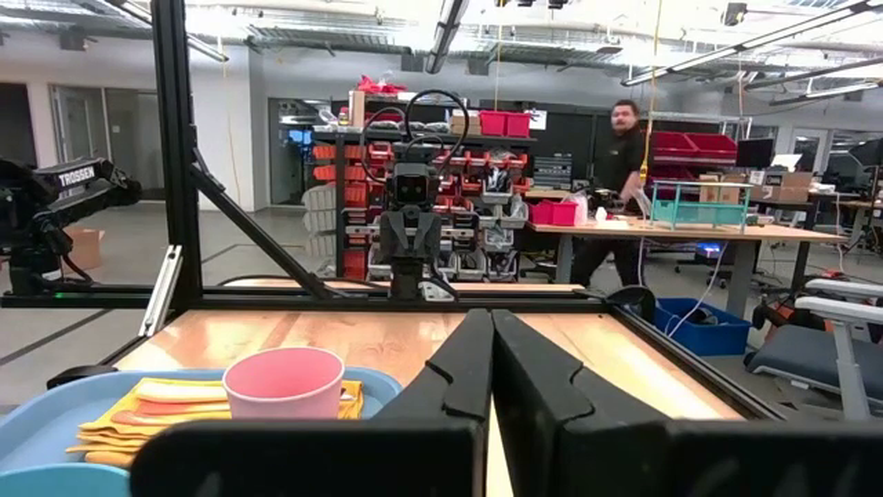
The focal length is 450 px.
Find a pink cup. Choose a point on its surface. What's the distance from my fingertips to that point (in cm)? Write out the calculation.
Where the fingertips would meet: pixel (486, 327), depth: about 10.9 cm
Pink cup: pixel (283, 381), depth: about 33.2 cm
Forward = object depth - fingertip depth = 33.2 - 10.9 = 22.3 cm
Right of the fingertips: about -13.0 cm
Down from the fingertips: about 7.9 cm
Straight-line distance = sqrt(forward^2 + right^2 + down^2) = sqrt(22.3^2 + (-13.0)^2 + 7.9^2) = 27.0 cm
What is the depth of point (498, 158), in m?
2.246
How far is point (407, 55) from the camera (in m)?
5.048
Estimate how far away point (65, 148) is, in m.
4.922
